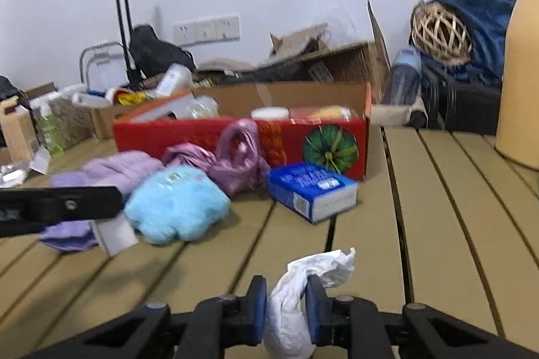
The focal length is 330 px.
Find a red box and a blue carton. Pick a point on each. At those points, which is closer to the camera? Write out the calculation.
Red box: pixel (339, 143), depth ≈ 32.0 cm
Blue carton: pixel (317, 193), depth ≈ 26.7 cm
Compare the depths: 26.7 < 32.0
Closer to the camera: blue carton
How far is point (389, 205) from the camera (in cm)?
29.4
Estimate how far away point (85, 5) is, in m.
1.003
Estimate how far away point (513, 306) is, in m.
0.172
